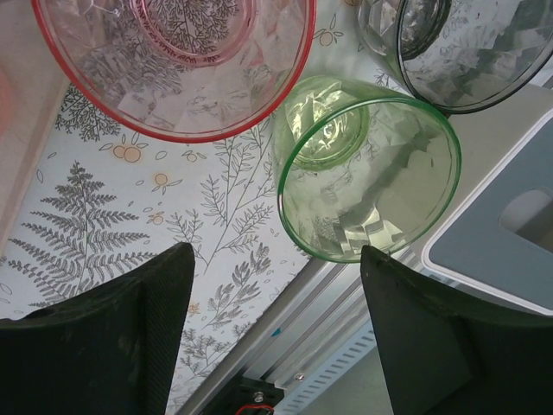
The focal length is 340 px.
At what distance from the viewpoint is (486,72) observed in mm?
160

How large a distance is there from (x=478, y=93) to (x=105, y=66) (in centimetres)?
15.8

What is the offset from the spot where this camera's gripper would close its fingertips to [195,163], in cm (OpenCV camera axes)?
(-5.3, -4.8, 7.7)

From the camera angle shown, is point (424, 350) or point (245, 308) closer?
point (424, 350)

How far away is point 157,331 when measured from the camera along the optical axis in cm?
10.5

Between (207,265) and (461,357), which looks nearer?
(461,357)

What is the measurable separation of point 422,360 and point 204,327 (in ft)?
0.869

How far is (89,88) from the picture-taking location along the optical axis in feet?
0.359

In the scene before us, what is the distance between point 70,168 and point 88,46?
12.2 centimetres

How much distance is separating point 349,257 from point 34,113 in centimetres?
19.2

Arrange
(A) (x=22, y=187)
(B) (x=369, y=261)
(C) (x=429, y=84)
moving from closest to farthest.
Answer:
1. (B) (x=369, y=261)
2. (C) (x=429, y=84)
3. (A) (x=22, y=187)

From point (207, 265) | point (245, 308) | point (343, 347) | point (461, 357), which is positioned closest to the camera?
point (461, 357)

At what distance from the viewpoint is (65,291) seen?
0.269 meters

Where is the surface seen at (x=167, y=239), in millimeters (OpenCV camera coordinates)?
(-80, 24, 256)

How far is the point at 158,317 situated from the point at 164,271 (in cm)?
1.4

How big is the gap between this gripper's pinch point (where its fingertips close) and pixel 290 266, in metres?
0.145

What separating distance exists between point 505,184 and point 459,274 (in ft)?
0.231

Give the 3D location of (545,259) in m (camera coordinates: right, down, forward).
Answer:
(0.193, 0.037, 0.237)

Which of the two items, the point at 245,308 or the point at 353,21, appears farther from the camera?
the point at 245,308

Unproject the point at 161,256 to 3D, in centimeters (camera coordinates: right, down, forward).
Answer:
(-4.1, 1.8, 12.5)

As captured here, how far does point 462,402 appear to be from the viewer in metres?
0.070

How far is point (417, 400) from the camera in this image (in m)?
0.087

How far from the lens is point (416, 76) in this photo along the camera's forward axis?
0.609 ft

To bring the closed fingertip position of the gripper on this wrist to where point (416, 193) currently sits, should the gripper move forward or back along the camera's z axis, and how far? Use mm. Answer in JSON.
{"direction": "forward", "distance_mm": 20}

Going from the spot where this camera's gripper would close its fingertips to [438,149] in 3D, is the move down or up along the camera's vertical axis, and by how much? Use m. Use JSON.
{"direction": "up", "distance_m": 0.045}

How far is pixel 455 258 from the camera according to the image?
0.222 m

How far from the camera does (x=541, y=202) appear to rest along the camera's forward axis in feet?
0.677
